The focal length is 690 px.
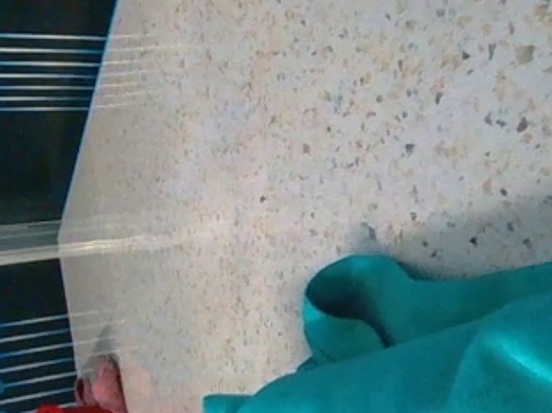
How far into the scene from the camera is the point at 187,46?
30.7cm

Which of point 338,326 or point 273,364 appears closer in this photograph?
point 338,326

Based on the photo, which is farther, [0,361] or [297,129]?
[0,361]

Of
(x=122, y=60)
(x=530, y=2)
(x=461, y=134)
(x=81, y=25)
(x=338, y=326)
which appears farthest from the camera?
(x=81, y=25)

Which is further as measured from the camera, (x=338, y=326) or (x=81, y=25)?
(x=81, y=25)

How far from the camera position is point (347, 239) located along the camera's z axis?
0.195 meters

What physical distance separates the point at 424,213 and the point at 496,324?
0.170 feet

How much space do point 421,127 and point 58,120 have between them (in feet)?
1.702

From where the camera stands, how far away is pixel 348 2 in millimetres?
183

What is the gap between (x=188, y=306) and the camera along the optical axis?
34.6 centimetres

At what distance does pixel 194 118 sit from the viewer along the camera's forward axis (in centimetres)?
30.9

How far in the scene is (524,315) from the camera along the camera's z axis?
0.352ft

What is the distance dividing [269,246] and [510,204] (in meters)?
0.120

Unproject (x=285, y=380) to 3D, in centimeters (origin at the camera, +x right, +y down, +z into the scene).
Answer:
(0.2, 4.4, 17.2)

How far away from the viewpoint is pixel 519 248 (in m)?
0.135

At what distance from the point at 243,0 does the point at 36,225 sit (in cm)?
68.3

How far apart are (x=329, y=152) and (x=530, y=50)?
79mm

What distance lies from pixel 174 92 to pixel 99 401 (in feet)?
0.980

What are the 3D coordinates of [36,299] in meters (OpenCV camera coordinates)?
(-0.304, 0.118, 0.856)

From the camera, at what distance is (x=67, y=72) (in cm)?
54.8

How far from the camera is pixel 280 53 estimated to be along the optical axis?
0.223m

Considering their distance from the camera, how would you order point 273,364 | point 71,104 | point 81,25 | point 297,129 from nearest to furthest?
point 297,129, point 273,364, point 81,25, point 71,104

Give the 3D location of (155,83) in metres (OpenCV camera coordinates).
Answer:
(-0.064, -0.065, 0.361)
